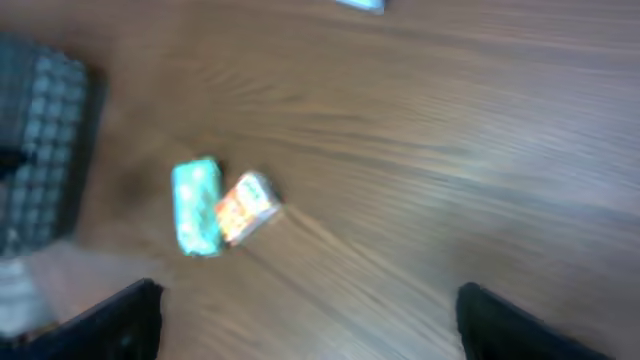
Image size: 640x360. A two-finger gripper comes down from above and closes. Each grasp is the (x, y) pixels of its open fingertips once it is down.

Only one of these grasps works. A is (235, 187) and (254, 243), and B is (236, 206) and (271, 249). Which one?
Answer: A

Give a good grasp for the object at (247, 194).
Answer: [[236, 180], [261, 243]]

